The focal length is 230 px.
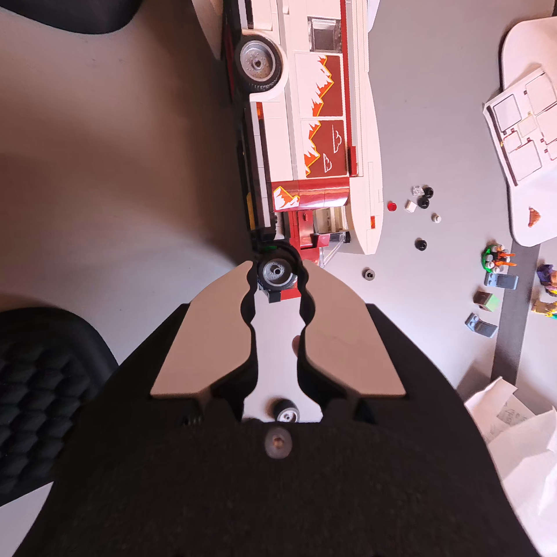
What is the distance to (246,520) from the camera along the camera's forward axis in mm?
40

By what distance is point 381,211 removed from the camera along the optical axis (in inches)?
5.84

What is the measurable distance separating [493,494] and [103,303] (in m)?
0.221

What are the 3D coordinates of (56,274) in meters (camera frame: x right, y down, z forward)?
(-0.159, -0.003, 0.168)

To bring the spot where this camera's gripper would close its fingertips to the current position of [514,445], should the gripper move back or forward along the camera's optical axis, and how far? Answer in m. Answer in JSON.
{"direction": "forward", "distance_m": 0.125}

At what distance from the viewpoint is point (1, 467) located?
0.158 metres

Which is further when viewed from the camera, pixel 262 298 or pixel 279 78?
pixel 262 298

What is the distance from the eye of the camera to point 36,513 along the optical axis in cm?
18.5

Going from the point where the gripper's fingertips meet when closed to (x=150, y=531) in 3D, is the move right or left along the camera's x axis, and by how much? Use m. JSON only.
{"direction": "left", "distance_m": 0.021}

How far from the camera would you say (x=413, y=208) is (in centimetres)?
23.1

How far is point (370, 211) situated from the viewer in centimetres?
14.6

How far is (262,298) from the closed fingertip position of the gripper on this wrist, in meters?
0.071

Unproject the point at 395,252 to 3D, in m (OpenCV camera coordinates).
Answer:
(0.119, -0.027, 0.237)

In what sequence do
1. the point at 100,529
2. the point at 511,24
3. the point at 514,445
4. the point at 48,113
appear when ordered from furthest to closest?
the point at 514,445
the point at 511,24
the point at 48,113
the point at 100,529

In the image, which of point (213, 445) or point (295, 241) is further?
point (295, 241)

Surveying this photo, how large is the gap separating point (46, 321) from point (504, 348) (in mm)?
469

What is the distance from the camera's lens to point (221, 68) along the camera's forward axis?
17.5 centimetres

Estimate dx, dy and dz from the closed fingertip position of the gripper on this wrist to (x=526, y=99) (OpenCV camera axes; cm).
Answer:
(25.5, -17.5, 9.5)

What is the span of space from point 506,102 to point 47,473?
1.683ft

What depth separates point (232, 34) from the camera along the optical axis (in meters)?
0.119

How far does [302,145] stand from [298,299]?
128 mm

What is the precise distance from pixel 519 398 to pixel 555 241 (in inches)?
8.35

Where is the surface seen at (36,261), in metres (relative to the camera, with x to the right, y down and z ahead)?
(-0.169, -0.012, 0.164)

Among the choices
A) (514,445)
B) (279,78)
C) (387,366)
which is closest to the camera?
(387,366)

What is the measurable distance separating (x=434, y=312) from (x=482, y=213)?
0.392 feet

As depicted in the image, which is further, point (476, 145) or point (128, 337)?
point (476, 145)

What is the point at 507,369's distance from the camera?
30.4cm
